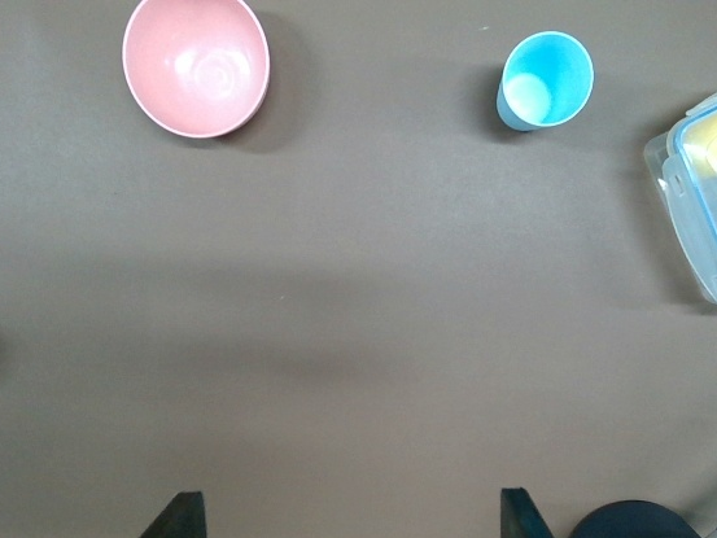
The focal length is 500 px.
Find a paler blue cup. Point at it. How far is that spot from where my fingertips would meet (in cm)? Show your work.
Where the fingertips would meet: pixel (355, 495), depth: about 16.4 cm
Paler blue cup: pixel (547, 78), depth: about 48.4 cm
Ahead = object depth - fingertip depth = 48.4 - 16.4 = 32.0 cm
Right of the fingertips: about 16.6 cm
Down from the fingertips: about -28.8 cm
Straight-line distance = sqrt(ahead^2 + right^2 + down^2) = sqrt(32.0^2 + 16.6^2 + (-28.8)^2) = 46.1 cm
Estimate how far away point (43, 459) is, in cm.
58.0
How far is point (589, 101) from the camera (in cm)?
50.0
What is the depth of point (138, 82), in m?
0.462
